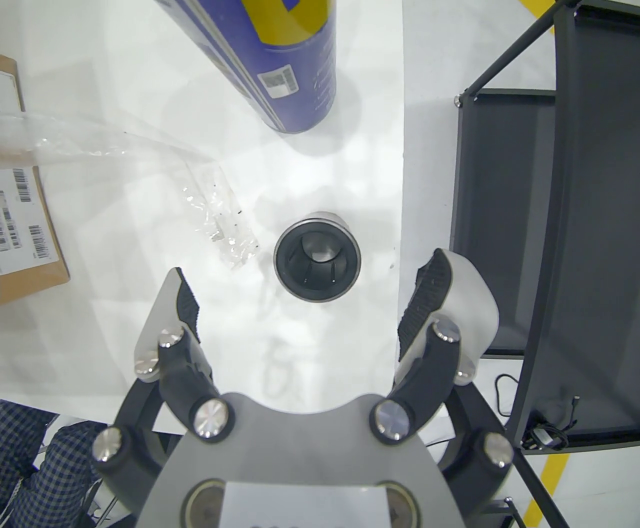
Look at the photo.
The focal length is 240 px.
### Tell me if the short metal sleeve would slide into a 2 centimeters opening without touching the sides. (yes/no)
no

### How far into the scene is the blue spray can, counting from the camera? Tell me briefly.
Roughly 9.3 centimeters from the viewpoint.

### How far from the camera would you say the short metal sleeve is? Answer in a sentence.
I'd estimate 15.1 centimeters.

